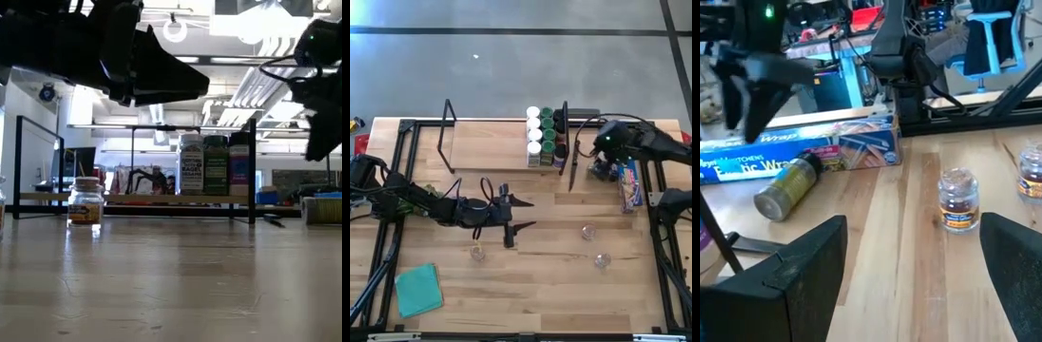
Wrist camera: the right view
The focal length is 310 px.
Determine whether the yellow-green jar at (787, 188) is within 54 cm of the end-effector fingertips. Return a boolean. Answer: true
